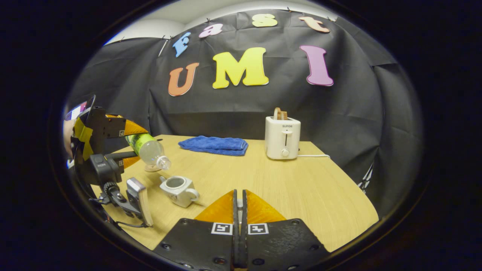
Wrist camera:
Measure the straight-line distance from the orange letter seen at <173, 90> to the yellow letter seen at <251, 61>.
25.7 in

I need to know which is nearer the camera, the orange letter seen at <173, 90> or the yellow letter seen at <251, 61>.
The yellow letter

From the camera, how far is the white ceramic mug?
7.3 in

